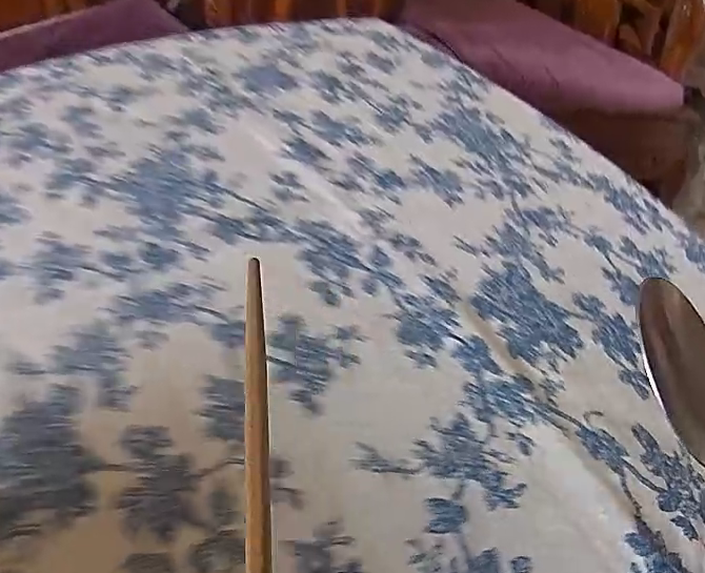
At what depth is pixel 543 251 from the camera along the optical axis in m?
0.361

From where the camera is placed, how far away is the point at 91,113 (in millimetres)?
448

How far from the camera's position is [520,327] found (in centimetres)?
30.6

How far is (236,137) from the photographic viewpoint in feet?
1.396

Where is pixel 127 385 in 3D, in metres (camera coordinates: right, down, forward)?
(-0.090, 0.038, 0.248)

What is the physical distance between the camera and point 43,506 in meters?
0.200

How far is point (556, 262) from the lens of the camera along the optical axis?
1.163 ft

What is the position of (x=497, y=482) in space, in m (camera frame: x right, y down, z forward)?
(0.056, 0.072, 0.234)

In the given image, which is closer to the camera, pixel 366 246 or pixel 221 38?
pixel 366 246

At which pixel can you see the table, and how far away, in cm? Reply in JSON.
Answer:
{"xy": [52, 237], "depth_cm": 32.2}

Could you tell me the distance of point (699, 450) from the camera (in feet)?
0.433

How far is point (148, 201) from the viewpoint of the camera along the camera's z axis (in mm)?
354

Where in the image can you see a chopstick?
(257, 405)

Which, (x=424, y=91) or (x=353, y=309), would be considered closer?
(x=353, y=309)

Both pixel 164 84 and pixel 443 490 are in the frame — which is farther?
pixel 164 84

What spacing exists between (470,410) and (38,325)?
19.4 centimetres

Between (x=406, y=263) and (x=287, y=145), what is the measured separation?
0.139 m

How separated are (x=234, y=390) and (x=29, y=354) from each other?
9.3cm
